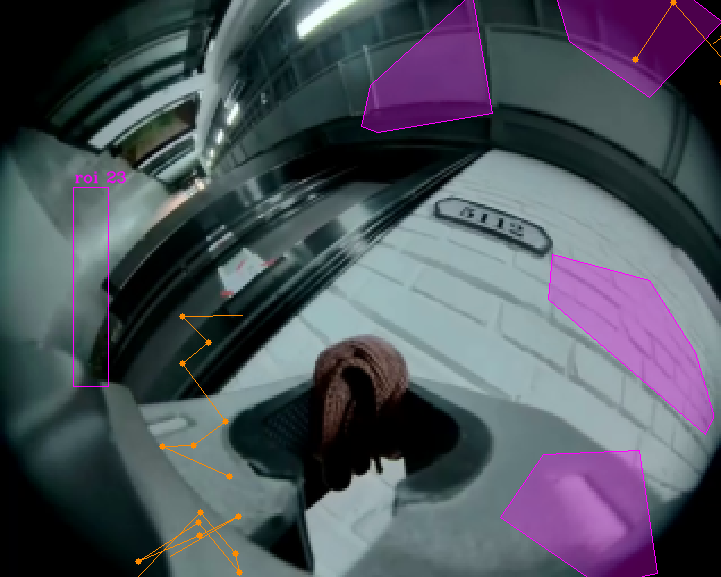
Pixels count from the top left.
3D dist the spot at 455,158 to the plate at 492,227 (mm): 554
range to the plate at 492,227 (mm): 283
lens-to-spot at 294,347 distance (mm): 212
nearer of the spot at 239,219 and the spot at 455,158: spot at 455,158
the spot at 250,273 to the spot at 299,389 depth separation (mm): 602
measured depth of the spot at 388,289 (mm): 245
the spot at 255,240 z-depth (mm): 892
